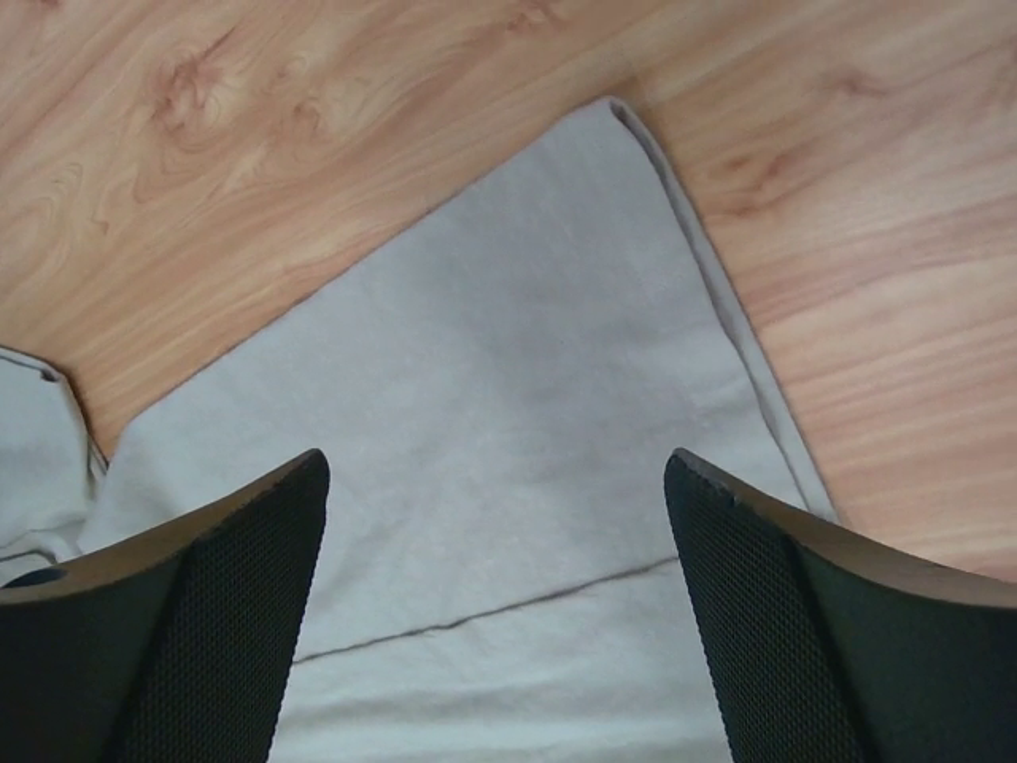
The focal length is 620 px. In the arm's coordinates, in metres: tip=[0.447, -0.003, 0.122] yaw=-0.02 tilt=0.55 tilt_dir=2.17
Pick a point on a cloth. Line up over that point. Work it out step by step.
Cloth: pixel (496, 382)
Where the gripper would land: (587, 330)
Gap right in the image ≈ -0.037 m
Gap up in the image ≈ -0.027 m
Image right, in the arm's axes = (cos(yaw), sin(yaw)) = (cos(-0.02), sin(-0.02)) = (1.000, -0.020)
Image up, in the arm's axes = (-sin(yaw), cos(yaw)) = (0.020, 1.000)
Move = gap right × image right + gap up × image up = -0.037 × (1.000, -0.020) + (-0.027) × (0.020, 1.000) = (-0.038, -0.026) m
Target = tip + move = (0.447, -0.003) + (-0.038, -0.026) = (0.409, -0.029) m
Distance to move = √((-0.038)² + (-0.026)²) = 0.046 m
Lined up before the move (within 0.02 m)? 0.046 ≥ 0.02, so no
